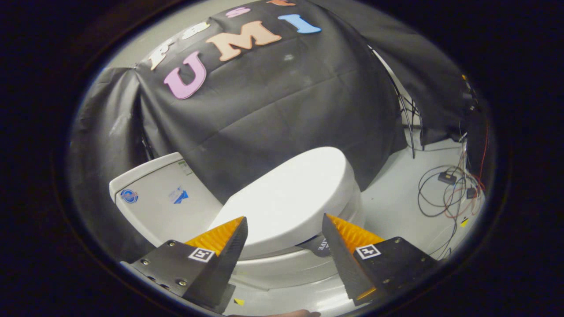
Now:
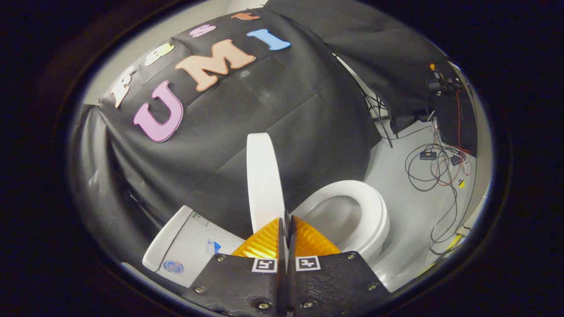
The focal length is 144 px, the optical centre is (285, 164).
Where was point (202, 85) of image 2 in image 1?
[225, 56]
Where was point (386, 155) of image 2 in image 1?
[404, 164]
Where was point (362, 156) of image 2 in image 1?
[374, 156]
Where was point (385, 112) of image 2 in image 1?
[418, 120]
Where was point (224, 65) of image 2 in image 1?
[249, 41]
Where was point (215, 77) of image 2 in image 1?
[238, 51]
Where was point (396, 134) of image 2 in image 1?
[423, 145]
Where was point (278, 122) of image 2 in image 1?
[289, 96]
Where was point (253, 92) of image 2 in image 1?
[272, 66]
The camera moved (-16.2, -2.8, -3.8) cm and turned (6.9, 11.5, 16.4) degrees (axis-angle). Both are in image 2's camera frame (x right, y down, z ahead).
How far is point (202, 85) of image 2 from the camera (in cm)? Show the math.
In image 1: (225, 56)
Lens distortion: too large to triangulate
Depth by eye ≈ 52.5 cm
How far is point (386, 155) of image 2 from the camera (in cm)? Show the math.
In image 1: (404, 164)
Lens distortion: too large to triangulate
Depth by eye ≈ 90.6 cm
